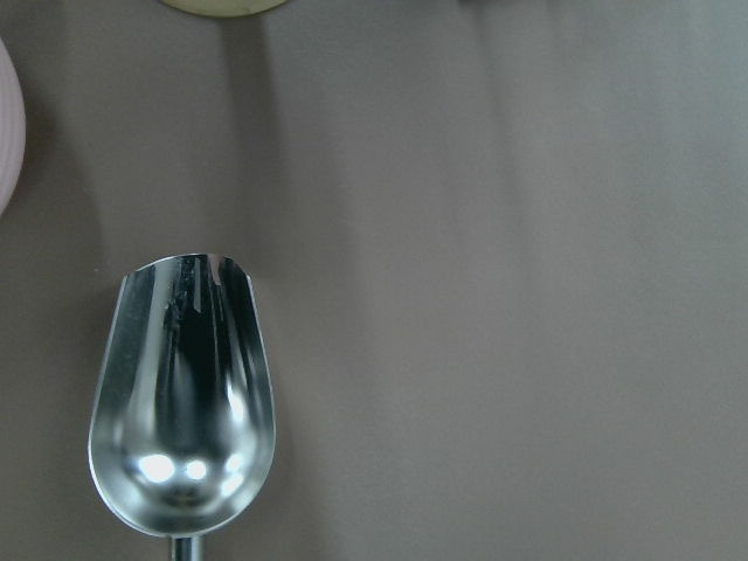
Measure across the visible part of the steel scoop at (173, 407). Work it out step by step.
True size: about 9.3 cm
Edges: (95, 407), (272, 407)
Apparent size = 272 - 95 = 177 px
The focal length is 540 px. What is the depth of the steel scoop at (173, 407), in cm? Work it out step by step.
Depth = focal length * true size / apparent size = 540 * 9.3 / 177 = 28.4 cm
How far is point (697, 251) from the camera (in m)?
0.321
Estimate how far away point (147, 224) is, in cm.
31.8
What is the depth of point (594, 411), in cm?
32.4
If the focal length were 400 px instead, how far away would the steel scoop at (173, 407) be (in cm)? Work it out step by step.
Depth = focal length * true size / apparent size = 400 * 9.3 / 177 = 21.0 cm
